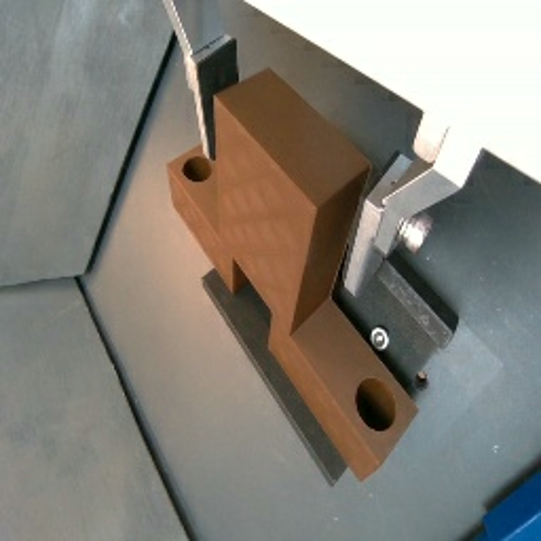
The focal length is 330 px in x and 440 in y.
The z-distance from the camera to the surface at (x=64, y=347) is 326 millimetres.
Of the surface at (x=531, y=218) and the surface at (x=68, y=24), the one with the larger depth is the surface at (x=68, y=24).
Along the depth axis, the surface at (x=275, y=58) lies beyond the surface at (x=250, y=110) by 96 millimetres.
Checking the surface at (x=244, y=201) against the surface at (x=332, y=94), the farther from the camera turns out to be the surface at (x=332, y=94).
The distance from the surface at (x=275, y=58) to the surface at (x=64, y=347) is 285 millimetres.
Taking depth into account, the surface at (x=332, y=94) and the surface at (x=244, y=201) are 98 millimetres apart.
